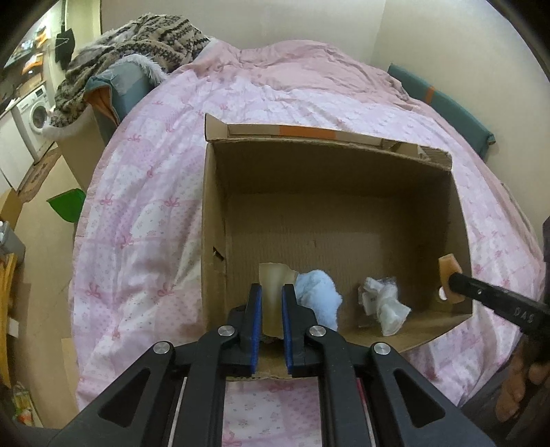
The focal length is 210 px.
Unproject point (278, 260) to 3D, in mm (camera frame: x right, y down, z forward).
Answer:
(6, 31, 243)

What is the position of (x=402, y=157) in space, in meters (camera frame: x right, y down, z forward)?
(0.132, -0.078, 0.178)

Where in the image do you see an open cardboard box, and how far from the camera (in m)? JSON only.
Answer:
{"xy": [330, 172], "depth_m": 0.213}

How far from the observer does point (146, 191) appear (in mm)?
285

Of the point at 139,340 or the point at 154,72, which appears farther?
the point at 154,72

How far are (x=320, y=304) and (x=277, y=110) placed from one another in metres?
0.564

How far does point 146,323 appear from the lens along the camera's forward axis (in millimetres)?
190

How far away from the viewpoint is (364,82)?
2.937ft

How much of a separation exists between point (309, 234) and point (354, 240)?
6.2 cm

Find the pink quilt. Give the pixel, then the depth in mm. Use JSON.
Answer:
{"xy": [144, 206], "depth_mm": 270}

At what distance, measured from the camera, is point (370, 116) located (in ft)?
1.979

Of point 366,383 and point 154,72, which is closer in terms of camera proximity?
point 366,383

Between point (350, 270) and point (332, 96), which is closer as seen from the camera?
point (350, 270)

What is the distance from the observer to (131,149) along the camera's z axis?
28.1 centimetres

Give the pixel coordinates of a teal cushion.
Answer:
(443, 103)

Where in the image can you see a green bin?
(67, 206)

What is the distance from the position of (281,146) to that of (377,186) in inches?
5.89

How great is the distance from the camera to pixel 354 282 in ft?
0.799

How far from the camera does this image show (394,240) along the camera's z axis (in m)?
0.267

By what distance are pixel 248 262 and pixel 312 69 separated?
48.13 inches

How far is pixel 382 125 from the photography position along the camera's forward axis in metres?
0.567
